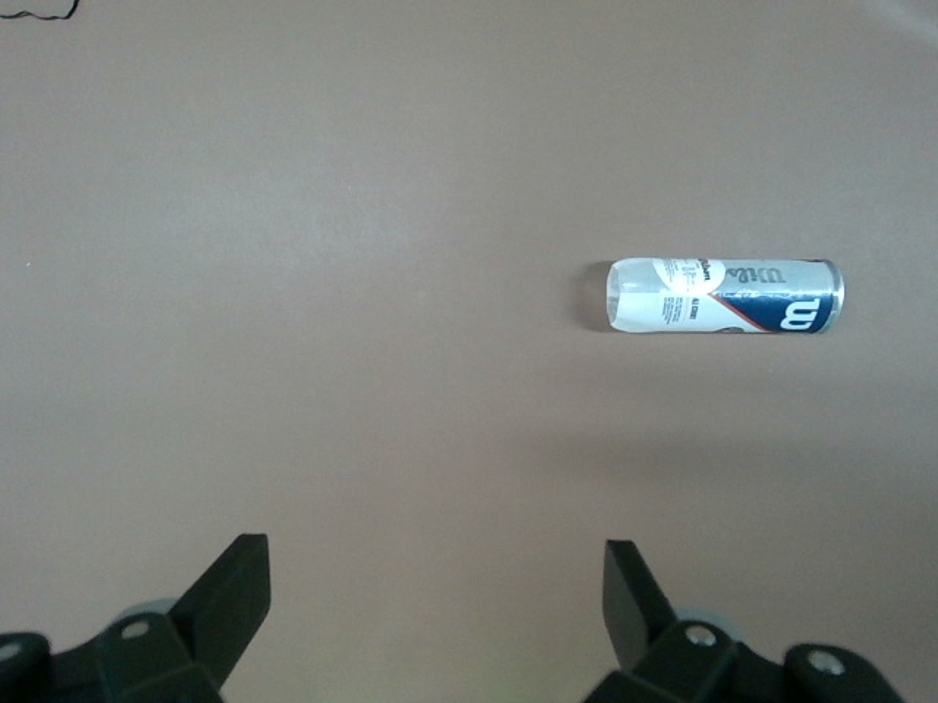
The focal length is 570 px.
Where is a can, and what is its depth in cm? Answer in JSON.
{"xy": [652, 293], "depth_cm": 54.7}
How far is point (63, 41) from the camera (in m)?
0.598
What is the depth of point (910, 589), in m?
0.656
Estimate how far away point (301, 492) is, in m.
0.654
